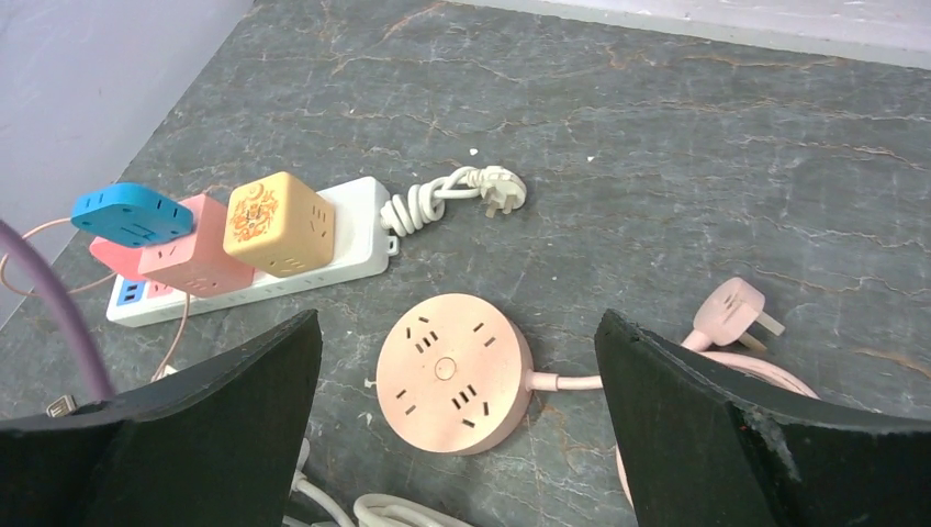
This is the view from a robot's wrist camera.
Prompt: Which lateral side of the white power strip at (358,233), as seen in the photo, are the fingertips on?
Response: Right.

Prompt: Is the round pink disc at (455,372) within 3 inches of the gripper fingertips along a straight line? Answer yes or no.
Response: No.

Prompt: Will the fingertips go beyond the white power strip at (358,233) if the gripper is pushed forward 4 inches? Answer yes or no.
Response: No.

